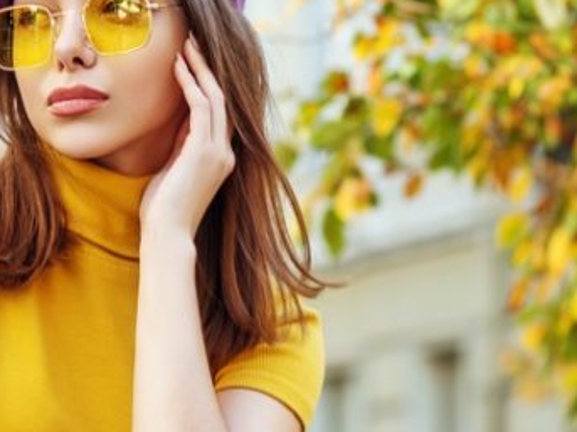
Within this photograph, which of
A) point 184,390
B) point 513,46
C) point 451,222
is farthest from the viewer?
point 451,222

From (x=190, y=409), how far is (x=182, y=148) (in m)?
0.33

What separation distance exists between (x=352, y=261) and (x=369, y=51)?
57.2 ft

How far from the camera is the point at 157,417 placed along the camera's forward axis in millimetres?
3545

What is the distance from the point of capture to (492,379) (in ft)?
74.8

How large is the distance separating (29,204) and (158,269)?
0.56 ft

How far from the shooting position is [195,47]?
3.75 meters

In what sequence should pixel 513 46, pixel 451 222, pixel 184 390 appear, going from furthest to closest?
pixel 451 222 → pixel 513 46 → pixel 184 390

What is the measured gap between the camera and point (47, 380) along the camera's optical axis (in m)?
3.59

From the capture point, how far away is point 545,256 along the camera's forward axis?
10.1m

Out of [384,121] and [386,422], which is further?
[386,422]

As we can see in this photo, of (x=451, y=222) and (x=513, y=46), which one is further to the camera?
(x=451, y=222)

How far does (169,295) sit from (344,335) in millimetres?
23496

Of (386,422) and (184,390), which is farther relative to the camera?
(386,422)

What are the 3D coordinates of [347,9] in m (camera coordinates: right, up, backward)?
(0.17, 0.59, -9.38)

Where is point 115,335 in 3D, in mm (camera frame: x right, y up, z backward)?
(-193, -133, -3693)

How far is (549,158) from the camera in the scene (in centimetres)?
1062

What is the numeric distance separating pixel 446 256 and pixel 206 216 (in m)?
20.4

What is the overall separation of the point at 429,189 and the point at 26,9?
2098 centimetres

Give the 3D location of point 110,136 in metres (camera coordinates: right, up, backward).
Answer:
(-0.20, 0.09, -3.70)

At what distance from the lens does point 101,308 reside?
3.70m

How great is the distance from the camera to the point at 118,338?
3693mm

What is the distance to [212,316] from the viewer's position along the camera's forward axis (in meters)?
3.83
